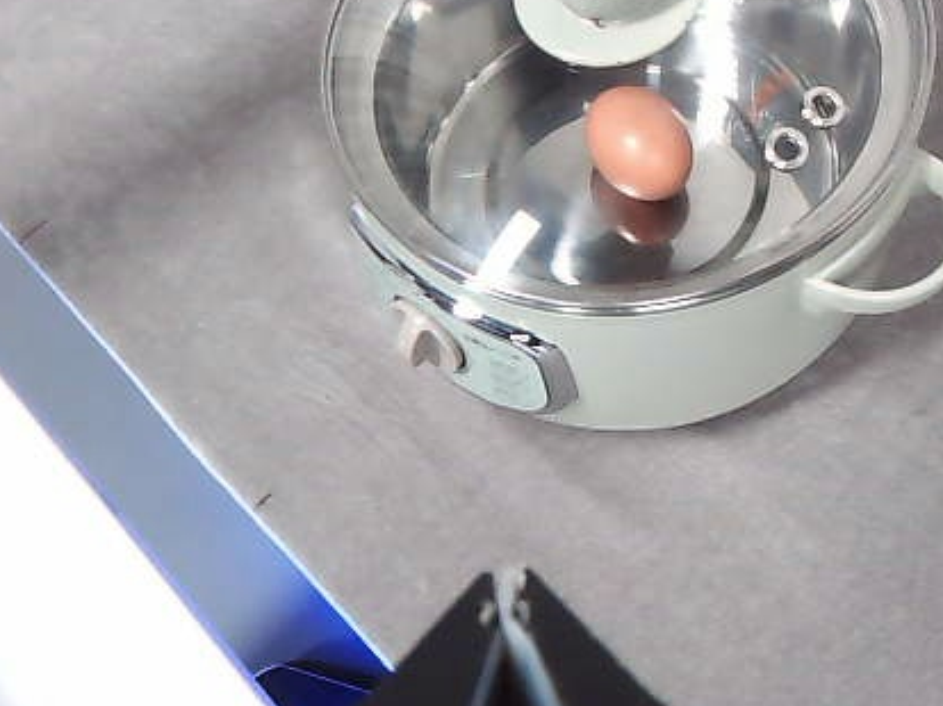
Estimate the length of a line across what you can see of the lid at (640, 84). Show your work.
True span ≈ 24.3 cm
Edge pixels: (324, 84), (928, 84)
Apparent span = 928 - 324 = 604 px
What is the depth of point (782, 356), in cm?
43.1
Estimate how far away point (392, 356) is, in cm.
52.4
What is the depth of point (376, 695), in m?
0.096
